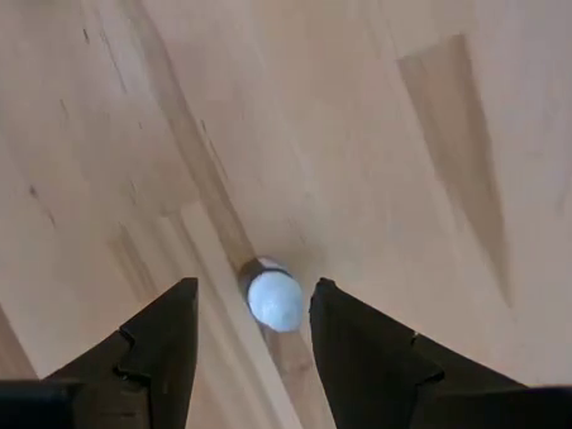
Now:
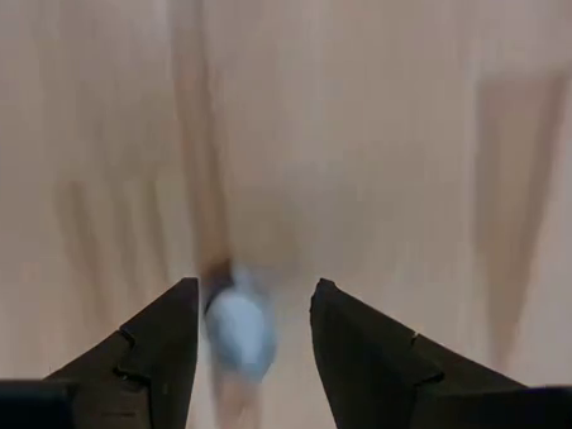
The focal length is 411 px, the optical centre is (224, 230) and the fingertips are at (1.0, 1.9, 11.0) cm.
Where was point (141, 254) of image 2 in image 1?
[182, 263]
